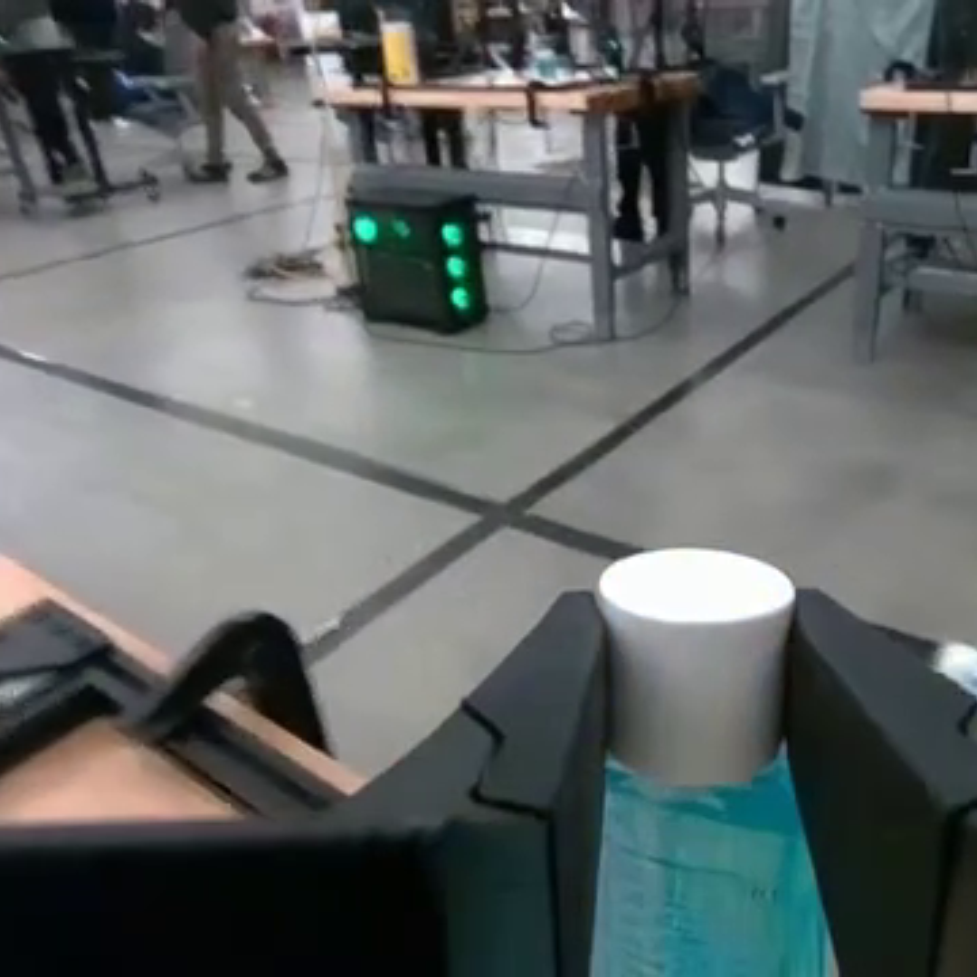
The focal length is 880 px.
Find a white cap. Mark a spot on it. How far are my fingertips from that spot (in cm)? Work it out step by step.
Where the fingertips would meet: pixel (702, 631), depth ≈ 10.9 cm
White cap: pixel (696, 652), depth ≈ 9.3 cm
Forward = object depth − fingertip depth = 9.3 − 10.9 = -1.6 cm
Right of the fingertips ≈ -0.2 cm
Down from the fingertips ≈ 0.0 cm
Total distance = √(forward² + right² + down²) = √((-1.6)² + (-0.2)² + 0.0²) = 1.6 cm
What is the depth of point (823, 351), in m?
2.999
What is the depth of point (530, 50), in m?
3.148
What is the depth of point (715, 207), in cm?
452.1
